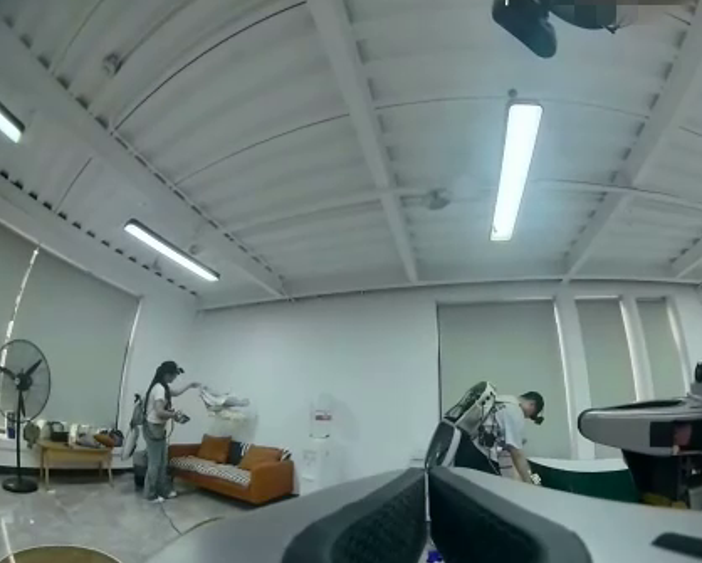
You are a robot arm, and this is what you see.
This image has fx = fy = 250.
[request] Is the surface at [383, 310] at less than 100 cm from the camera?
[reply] No.
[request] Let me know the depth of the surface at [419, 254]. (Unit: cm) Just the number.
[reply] 277.7
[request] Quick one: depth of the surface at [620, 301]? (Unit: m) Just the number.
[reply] 2.073
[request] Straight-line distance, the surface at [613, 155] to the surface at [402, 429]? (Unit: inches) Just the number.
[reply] 123.7
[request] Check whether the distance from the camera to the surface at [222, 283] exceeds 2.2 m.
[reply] Yes.
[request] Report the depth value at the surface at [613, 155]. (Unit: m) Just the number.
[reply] 1.168
